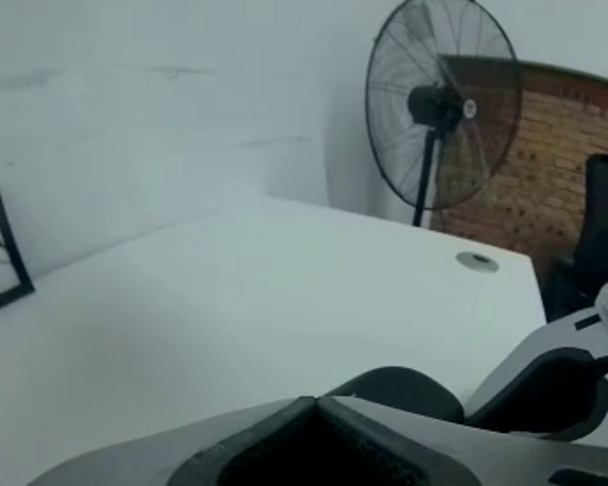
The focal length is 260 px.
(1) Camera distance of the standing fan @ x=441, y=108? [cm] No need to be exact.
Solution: 78 centimetres
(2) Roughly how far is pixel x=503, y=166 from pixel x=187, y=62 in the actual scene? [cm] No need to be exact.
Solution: 163 centimetres
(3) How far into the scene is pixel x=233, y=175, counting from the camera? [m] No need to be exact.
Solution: 0.58 metres
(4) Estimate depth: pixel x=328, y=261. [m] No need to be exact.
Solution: 0.36 metres
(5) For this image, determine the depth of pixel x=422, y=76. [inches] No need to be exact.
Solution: 32 inches
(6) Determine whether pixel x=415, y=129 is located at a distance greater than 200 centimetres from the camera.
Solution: no
